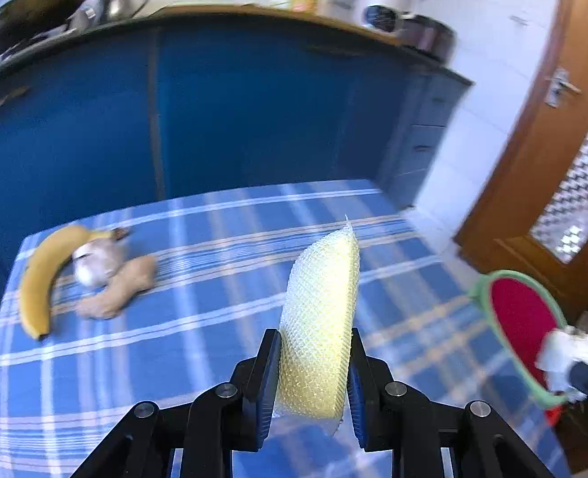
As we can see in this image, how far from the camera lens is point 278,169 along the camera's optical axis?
66.0cm

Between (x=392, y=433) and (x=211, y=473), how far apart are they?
47 millimetres

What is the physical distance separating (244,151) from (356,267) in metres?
0.508

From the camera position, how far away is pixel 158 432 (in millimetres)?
54

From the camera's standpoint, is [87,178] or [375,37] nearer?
[87,178]

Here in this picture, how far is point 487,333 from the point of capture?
244 millimetres

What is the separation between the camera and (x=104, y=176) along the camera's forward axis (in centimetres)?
39.0

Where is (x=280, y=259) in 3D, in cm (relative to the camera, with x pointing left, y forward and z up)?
(1.4, 28.3, -2.1)

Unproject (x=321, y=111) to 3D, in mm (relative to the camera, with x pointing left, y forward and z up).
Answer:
(-60, 616, 309)

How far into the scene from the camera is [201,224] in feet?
1.006

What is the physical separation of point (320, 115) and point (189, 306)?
0.555m

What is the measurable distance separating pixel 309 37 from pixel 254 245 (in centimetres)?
45.5

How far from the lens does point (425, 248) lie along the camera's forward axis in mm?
336

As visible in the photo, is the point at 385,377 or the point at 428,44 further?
the point at 428,44

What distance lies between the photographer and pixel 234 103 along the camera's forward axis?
0.475 metres

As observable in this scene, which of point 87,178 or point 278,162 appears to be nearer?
point 87,178

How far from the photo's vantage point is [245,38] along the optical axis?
0.390 metres
